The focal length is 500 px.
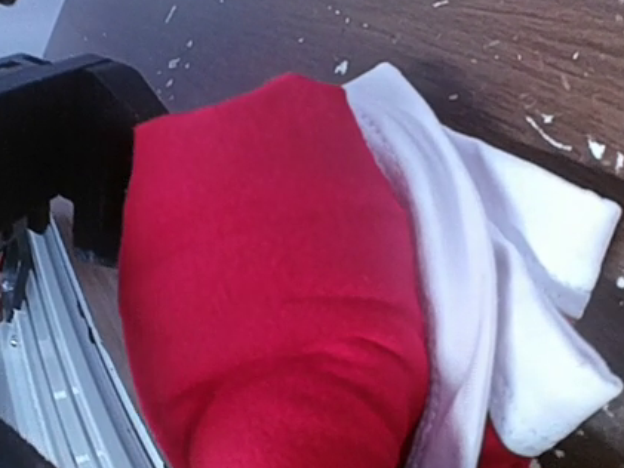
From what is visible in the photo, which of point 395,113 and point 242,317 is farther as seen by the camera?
point 395,113

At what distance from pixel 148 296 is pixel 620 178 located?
0.08 m

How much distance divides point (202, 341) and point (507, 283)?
0.05 m

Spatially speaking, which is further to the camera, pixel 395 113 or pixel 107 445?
pixel 107 445

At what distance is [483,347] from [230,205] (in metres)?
0.04

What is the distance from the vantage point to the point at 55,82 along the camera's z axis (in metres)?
0.12

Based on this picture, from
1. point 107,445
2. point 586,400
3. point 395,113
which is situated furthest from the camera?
point 107,445

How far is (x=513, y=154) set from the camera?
9.5 cm

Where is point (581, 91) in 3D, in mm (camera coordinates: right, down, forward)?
(52, -28, 85)

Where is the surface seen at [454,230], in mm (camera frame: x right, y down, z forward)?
(23, -1, 80)

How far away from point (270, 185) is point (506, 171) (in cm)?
4.2

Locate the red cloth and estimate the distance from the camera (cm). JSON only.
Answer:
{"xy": [282, 313], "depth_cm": 7.3}

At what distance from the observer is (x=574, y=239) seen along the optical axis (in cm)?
7.6

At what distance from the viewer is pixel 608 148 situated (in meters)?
0.08

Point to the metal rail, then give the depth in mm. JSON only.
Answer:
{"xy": [89, 416], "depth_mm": 232}

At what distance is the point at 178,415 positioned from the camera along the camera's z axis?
7.4 centimetres

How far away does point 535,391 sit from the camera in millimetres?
68

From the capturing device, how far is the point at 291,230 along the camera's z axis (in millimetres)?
75

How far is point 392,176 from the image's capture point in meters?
0.09
